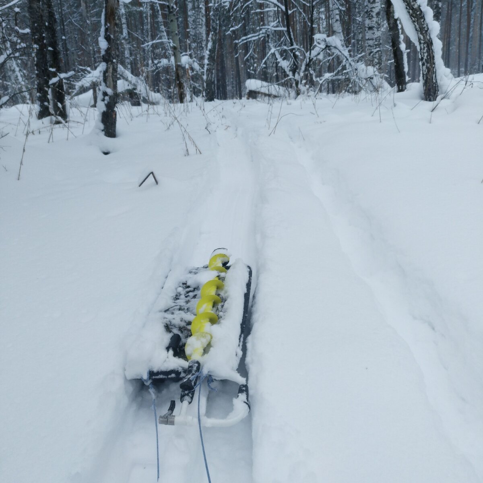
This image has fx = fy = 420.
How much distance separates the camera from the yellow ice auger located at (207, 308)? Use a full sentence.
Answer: The yellow ice auger located at (207, 308) is at a depth of 192.4 cm.
